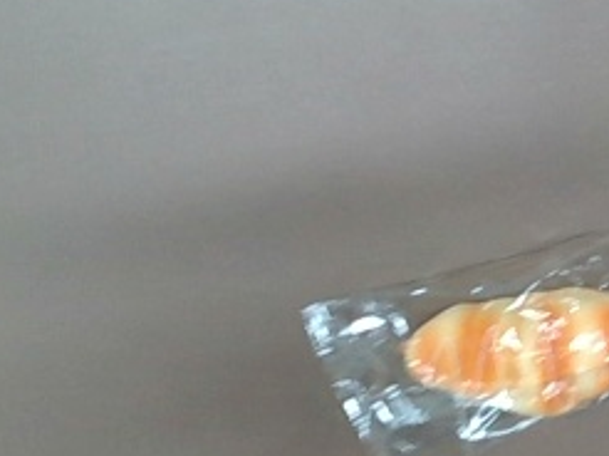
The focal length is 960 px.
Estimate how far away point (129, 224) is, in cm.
47.9
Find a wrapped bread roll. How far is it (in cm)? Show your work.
Location: (523, 348)
Edge pixels: (531, 291), (553, 418)
Size in the image = sqrt((553 - 531)^2 + (418 - 291)^2) = 129 px
Real size ≈ 6.7 cm
Distance from the camera = focal length * real size / size in the image = 960 * 6.7 / 129 = 49.9 cm
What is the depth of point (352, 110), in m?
0.47
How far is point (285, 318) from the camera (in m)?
0.50
